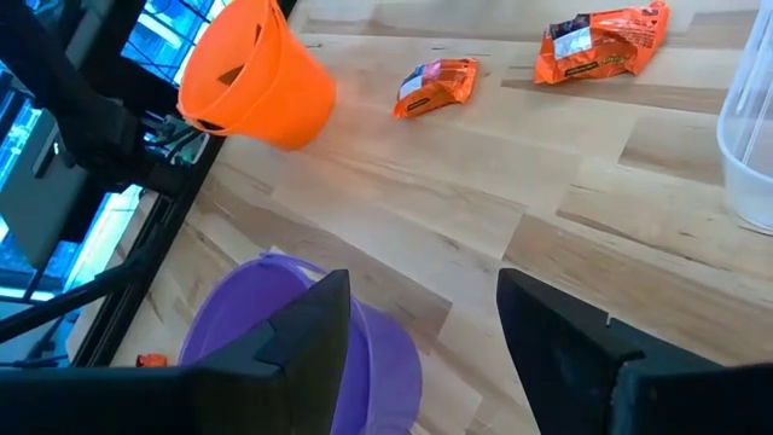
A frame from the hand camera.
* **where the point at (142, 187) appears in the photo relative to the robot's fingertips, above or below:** above
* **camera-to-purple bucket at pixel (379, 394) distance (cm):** 23.0
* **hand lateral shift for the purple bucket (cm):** left: 2.0
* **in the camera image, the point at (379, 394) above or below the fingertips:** below
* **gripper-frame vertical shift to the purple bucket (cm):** down: 12.1
